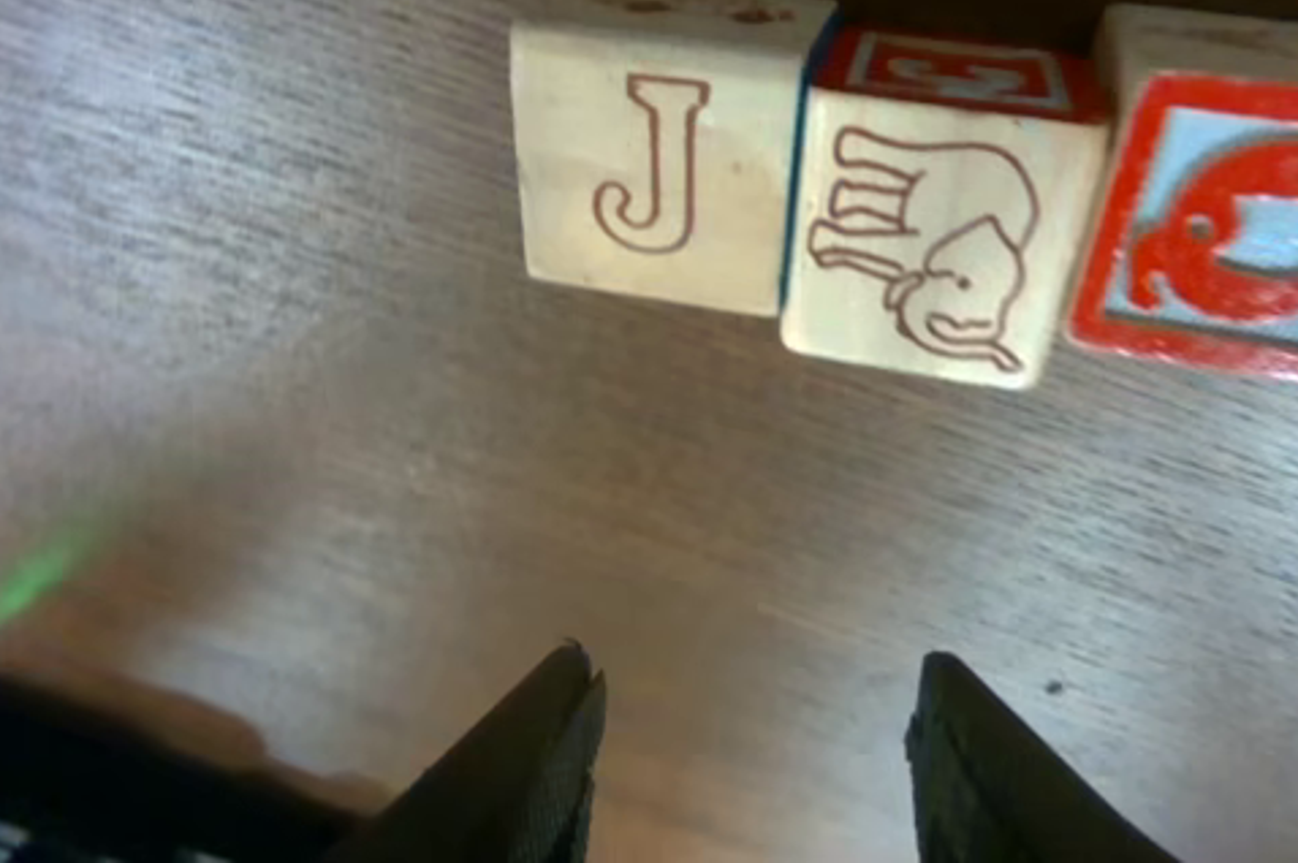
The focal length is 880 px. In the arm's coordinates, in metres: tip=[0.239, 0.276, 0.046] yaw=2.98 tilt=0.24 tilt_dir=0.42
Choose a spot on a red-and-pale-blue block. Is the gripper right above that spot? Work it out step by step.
Red-and-pale-blue block: pixel (1274, 213)
Going straight down, the gripper lands at: (821, 401)
Error right in the image ≈ 0.046 m
Error up in the image ≈ 0.049 m
Image right, in the arm's axes = (cos(yaw), sin(yaw)) = (cos(2.98), sin(2.98)) = (-0.987, 0.161)
Image up, in the arm's axes = (-sin(yaw), cos(yaw)) = (-0.161, -0.987)
Move = error right × image right + error up × image up = 0.046 × (-0.987, 0.161) + 0.049 × (-0.161, -0.987) = (-0.053, -0.041) m
Goal = tip + move = (0.239, 0.276) + (-0.053, -0.041) = (0.186, 0.235) m
Length of the move = √((-0.053)² + (-0.041)²) = 0.067 m
Lined up (within 0.02 m)? 0.067 ≥ 0.02, so no
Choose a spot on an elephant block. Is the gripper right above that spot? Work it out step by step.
Elephant block: pixel (946, 210)
Going straight down, the gripper lands at: (821, 401)
Error right in the image ≈ 0.015 m
Error up in the image ≈ 0.047 m
Image right, in the arm's axes = (cos(yaw), sin(yaw)) = (cos(2.98), sin(2.98)) = (-0.987, 0.161)
Image up, in the arm's axes = (-sin(yaw), cos(yaw)) = (-0.161, -0.987)
Move = error right × image right + error up × image up = 0.015 × (-0.987, 0.161) + 0.047 × (-0.161, -0.987) = (-0.022, -0.044) m
Goal = tip + move = (0.239, 0.276) + (-0.022, -0.044) = (0.217, 0.232) m
Length of the move = √((-0.022)² + (-0.044)²) = 0.049 m
Lined up (within 0.02 m)? 0.049 ≥ 0.02, so no
